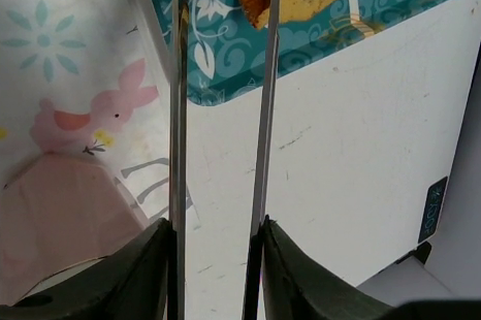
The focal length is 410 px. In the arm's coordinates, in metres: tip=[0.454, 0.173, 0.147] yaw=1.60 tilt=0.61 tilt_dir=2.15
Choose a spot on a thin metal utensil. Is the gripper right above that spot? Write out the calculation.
Thin metal utensil: at (254, 267)
Spot straight below the gripper: (114, 103)
Gap right in the picture ≈ -0.001 m
Gap up in the picture ≈ 0.001 m
Picture right, in the arm's axes = (cos(yaw), sin(yaw)) = (cos(1.60), sin(1.60)) = (-0.029, 1.000)
Picture up, in the arm's axes = (-sin(yaw), cos(yaw)) = (-1.000, -0.029)
Move = gap right × picture right + gap up × picture up = -0.001 × (-0.029, 1.000) + 0.001 × (-1.000, -0.029) = (-0.001, -0.001) m
Goal = tip + move = (0.454, 0.173) + (-0.001, -0.001) = (0.453, 0.172) m
Distance to move = √((-0.001)² + (-0.001)²) = 0.001 m
Lined up (within 0.02 m)? 0.001 < 0.02, so yes
